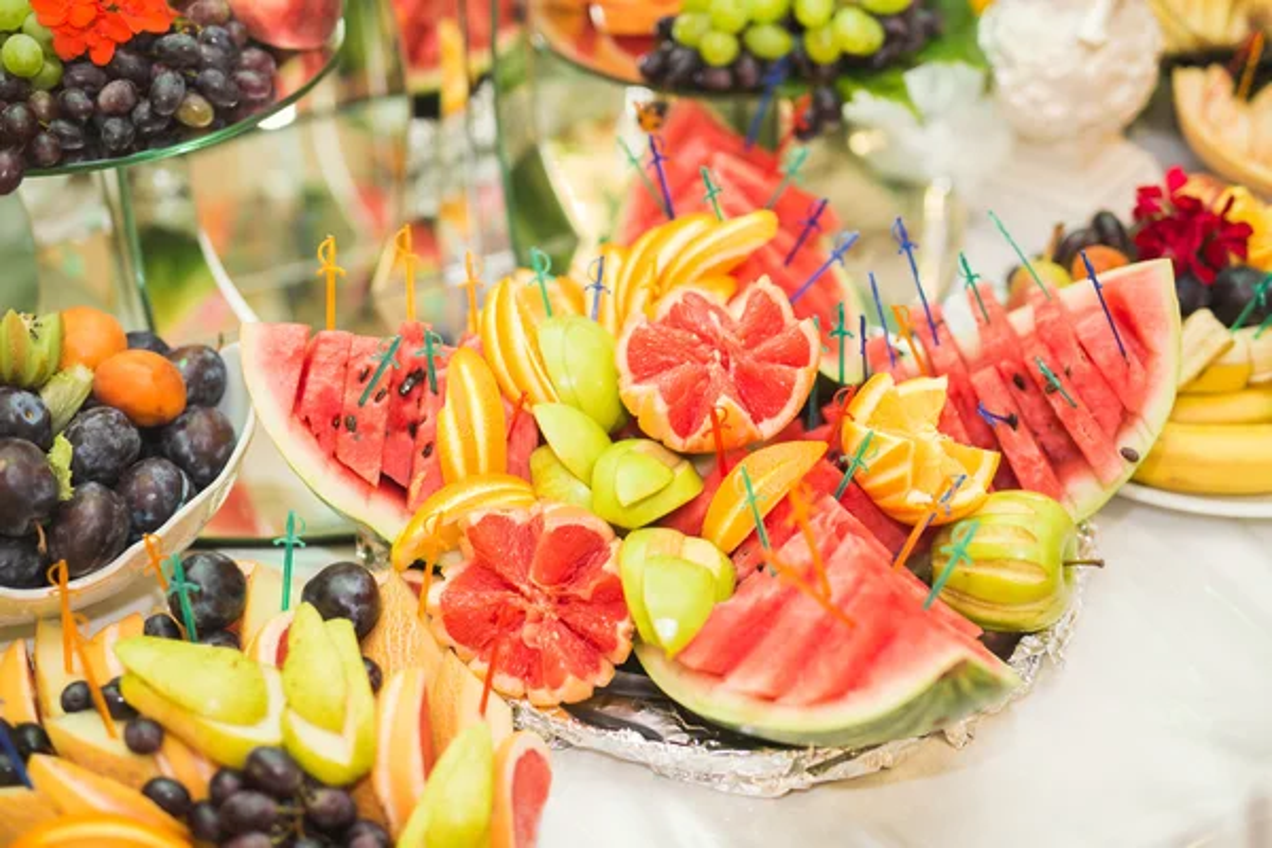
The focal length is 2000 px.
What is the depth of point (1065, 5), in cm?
149.5
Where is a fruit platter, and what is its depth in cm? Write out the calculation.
Position in the image: (736, 484)
Endpoints: (291, 465), (1118, 484)
Size in the image = √((1118 - 291)² + (484 - 465)²) = 827 px
Real size ≈ 46.8 cm
Distance from the camera = focal length · real size / size in the image = 2000 · 46.8 / 827 = 113.2 cm
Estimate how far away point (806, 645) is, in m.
1.052
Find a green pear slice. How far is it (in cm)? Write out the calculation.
Position in the image: (210, 730)
Endpoints: (124, 698), (280, 732)
Size in the image = √((280 - 124)² + (732 - 698)²) = 160 px
Real size ≈ 7.7 cm
Distance from the camera = focal length · real size / size in the image = 2000 · 7.7 / 160 = 96.2 cm
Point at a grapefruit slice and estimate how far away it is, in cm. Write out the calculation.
Position in the image: (537, 603)
Endpoints: (480, 514), (590, 696)
Size in the image = √((590 - 480)² + (696 - 514)²) = 213 px
Real size ≈ 11.5 cm
Distance from the camera = focal length · real size / size in the image = 2000 · 11.5 / 213 = 108.0 cm
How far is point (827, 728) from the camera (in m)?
1.029
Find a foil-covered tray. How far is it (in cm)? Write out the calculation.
Position in the image: (751, 757)
Endpoints: (518, 723), (1061, 660)
Size in the image = √((1061 - 518)² + (723 - 660)²) = 547 px
Real size ≈ 29.6 cm
Distance from the camera = focal length · real size / size in the image = 2000 · 29.6 / 547 = 108.2 cm
